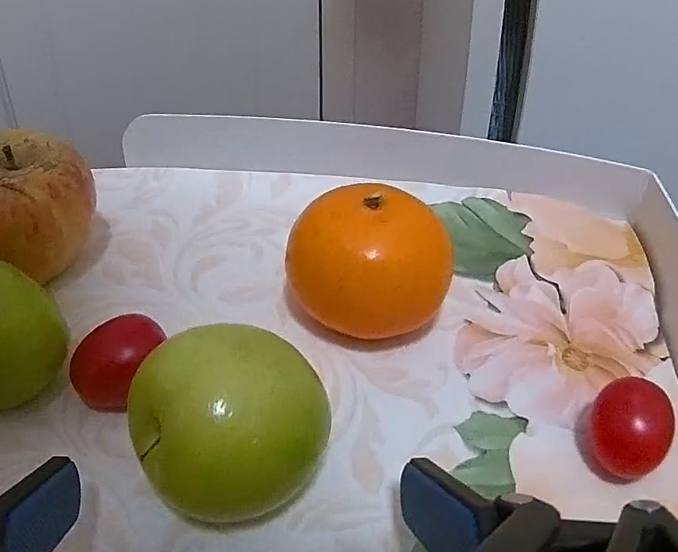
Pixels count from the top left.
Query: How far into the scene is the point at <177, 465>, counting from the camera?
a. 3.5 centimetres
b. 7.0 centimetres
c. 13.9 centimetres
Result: c. 13.9 centimetres
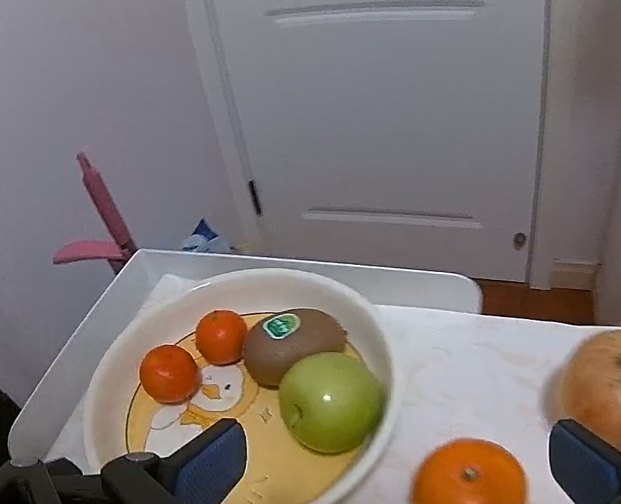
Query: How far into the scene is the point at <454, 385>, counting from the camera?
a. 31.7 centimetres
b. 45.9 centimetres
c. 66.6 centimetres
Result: a. 31.7 centimetres
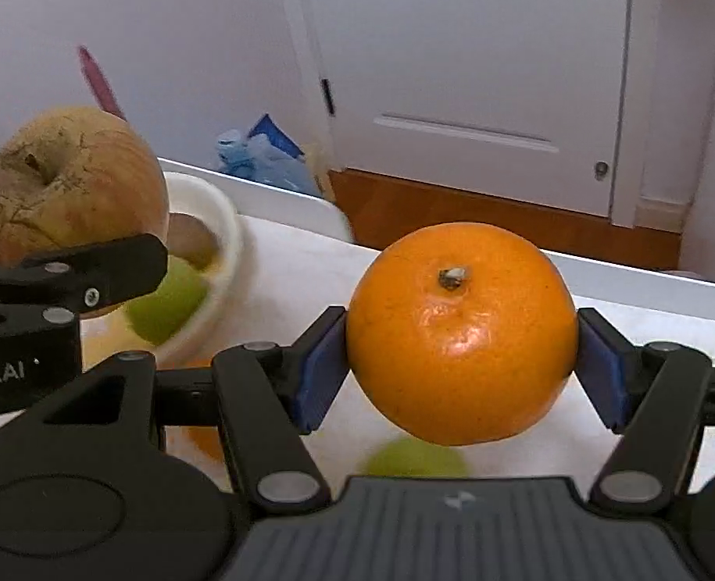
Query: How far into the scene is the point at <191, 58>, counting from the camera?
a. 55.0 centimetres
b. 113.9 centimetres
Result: b. 113.9 centimetres
